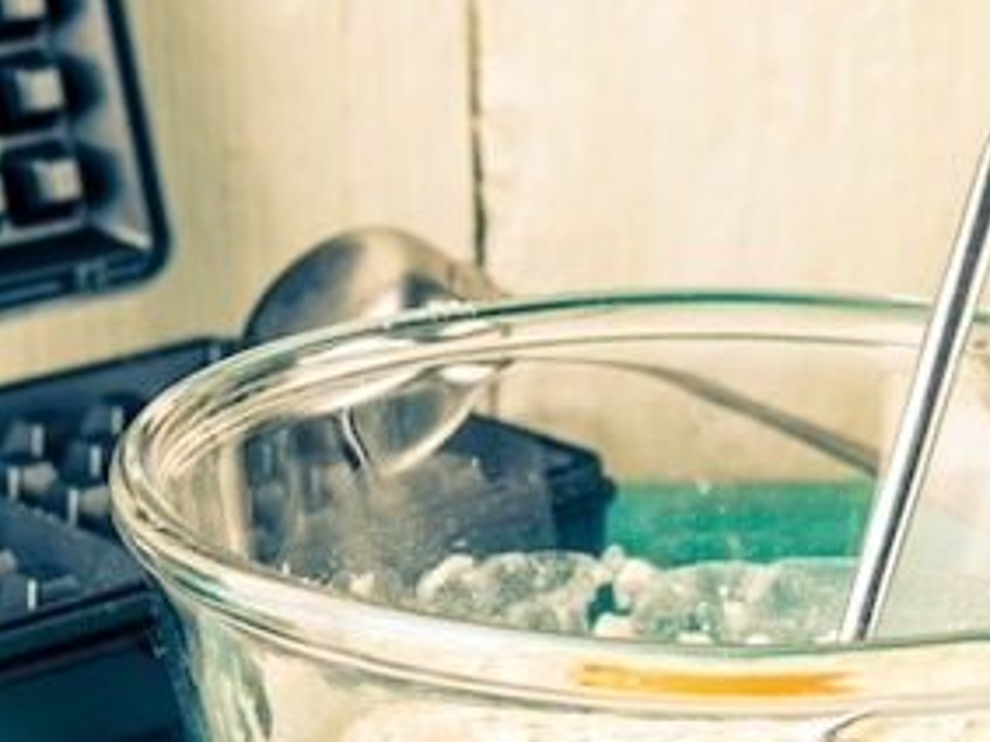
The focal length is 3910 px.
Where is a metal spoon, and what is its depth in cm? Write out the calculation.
Position in the image: (446, 281)
Edge pixels: (292, 267), (872, 449)
Apparent size = √((872 - 292)² + (449 - 267)²) = 608 px
Actual size ≈ 14.7 cm
Distance = focal length × actual size / apparent size = 3910 × 14.7 / 608 = 94.5 cm
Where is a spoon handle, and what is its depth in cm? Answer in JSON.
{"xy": [932, 383], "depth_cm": 74.4}
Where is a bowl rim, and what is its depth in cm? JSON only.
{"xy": [753, 666], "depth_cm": 62.3}
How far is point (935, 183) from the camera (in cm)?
105.7
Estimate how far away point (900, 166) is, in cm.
105.6
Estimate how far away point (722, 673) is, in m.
0.625
